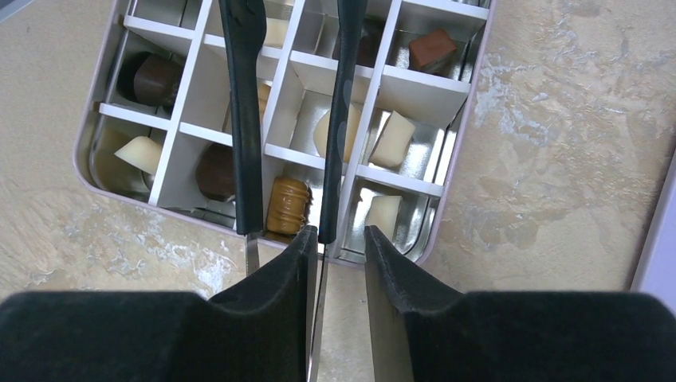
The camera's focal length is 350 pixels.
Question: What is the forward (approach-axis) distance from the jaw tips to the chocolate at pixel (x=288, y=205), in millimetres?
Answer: 34 millimetres

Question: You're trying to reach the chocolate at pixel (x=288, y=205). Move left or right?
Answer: left

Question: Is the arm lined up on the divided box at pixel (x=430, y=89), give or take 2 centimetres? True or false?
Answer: false

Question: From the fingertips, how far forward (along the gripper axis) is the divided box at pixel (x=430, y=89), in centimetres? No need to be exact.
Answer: 6 centimetres

